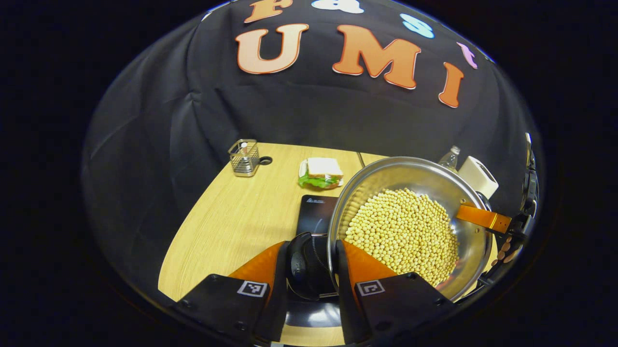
Is point (218, 245) further away from the camera than point (236, 87)?
Answer: No
Can you tell if point (305, 218) is closer to the camera than point (349, 174)?
Answer: Yes
Depth difference? point (358, 144) vs. point (240, 215). [millimeters] No need to be exact.
Answer: 337 millimeters
